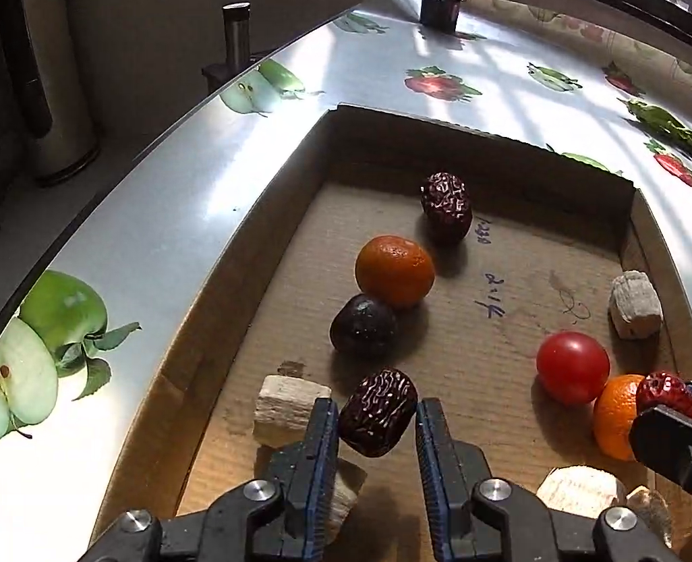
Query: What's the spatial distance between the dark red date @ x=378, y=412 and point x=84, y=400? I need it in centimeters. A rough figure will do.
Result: 13 centimeters
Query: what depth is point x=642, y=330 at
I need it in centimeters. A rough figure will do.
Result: 17 centimeters
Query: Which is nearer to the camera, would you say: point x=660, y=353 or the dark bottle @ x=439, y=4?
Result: point x=660, y=353
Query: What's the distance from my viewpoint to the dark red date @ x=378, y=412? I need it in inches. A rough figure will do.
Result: 4 inches
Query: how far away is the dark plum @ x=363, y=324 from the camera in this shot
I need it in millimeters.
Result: 156 millimeters
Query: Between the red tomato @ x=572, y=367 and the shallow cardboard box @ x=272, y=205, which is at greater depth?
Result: the shallow cardboard box
